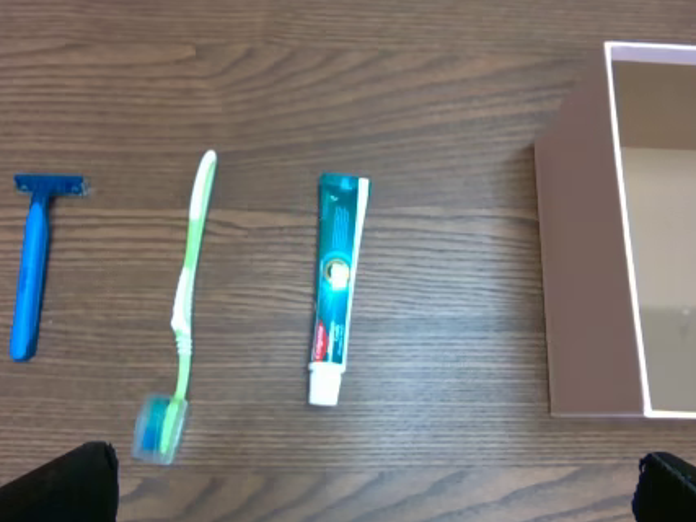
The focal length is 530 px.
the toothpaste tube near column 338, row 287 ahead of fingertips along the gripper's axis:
0.21 meters
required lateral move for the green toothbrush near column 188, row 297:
left
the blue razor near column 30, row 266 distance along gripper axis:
0.21 meters
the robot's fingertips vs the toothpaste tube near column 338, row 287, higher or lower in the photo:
lower
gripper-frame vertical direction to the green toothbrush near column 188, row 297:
down
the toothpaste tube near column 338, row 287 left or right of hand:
left
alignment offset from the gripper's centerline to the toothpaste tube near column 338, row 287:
left 0.02 meters; down 0.07 meters
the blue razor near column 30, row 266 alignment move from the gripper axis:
left 0.20 meters; down 0.05 meters
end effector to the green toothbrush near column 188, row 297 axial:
0.21 meters
